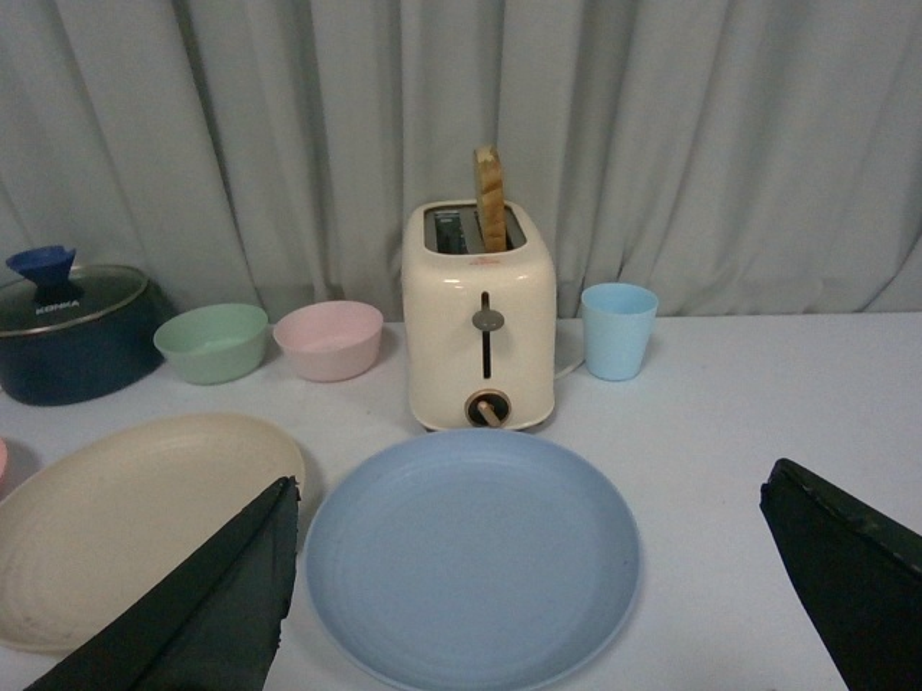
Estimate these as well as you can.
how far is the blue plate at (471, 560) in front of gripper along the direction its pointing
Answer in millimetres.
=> approximately 202 millimetres
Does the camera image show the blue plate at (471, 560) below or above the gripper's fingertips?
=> below
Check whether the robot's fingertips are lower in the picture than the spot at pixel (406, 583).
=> no
